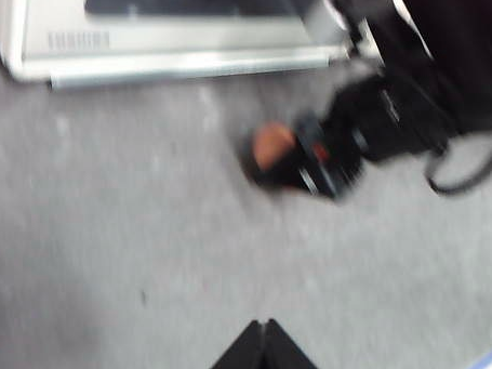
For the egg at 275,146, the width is 3.9 centimeters.
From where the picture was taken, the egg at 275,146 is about 37.9 centimeters away.
